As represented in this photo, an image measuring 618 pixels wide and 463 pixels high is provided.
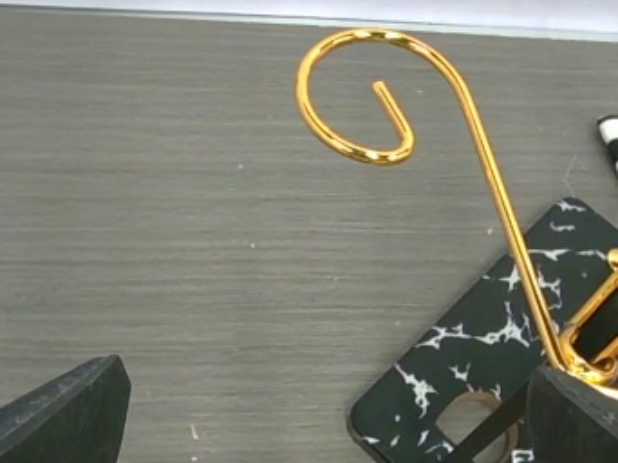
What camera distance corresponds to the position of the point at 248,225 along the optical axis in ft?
1.764

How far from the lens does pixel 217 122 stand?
23.02 inches

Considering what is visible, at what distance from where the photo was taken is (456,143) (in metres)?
0.594

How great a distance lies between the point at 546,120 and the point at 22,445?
586 millimetres

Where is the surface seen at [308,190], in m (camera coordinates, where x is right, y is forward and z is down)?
(0.000, 0.558, -0.031)

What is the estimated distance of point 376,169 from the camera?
573 millimetres

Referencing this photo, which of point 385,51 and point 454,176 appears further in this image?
point 385,51

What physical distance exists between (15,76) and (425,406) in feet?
1.367

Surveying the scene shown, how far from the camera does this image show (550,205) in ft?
1.867

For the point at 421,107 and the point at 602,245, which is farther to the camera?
the point at 421,107

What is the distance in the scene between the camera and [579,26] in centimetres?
68.9

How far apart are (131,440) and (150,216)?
0.553 feet

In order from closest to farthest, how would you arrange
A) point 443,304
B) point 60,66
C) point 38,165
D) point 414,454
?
point 414,454 < point 443,304 < point 38,165 < point 60,66

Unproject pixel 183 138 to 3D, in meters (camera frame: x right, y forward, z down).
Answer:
(-0.099, 0.574, -0.073)

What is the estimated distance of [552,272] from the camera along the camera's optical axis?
515 mm

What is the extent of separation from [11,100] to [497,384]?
1.418ft

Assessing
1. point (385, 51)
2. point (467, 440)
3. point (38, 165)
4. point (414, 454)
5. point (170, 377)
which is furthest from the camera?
point (385, 51)

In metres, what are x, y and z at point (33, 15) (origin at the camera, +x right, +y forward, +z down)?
(-0.234, 0.628, -0.182)

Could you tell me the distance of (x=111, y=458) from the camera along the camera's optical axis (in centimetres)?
13.8

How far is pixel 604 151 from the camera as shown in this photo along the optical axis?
60.2 centimetres

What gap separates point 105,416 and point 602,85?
0.615m

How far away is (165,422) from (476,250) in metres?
0.262
